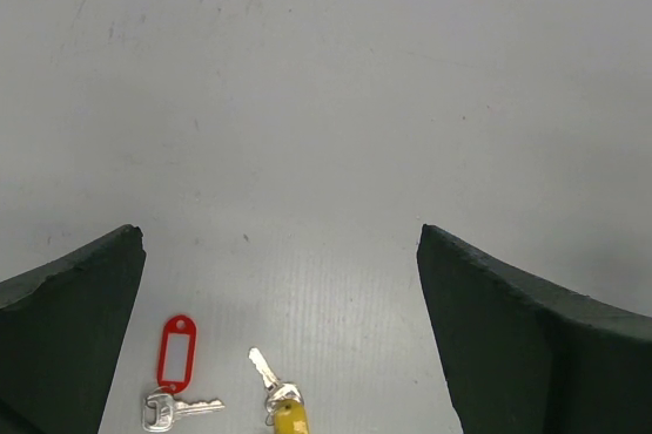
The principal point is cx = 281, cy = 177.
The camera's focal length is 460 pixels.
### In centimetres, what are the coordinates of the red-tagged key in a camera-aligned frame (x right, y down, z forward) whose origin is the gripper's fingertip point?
(-6.8, 8.5, 16.1)

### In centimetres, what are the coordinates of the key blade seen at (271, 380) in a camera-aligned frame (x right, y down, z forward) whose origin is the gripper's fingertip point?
(-0.6, 12.2, 16.5)

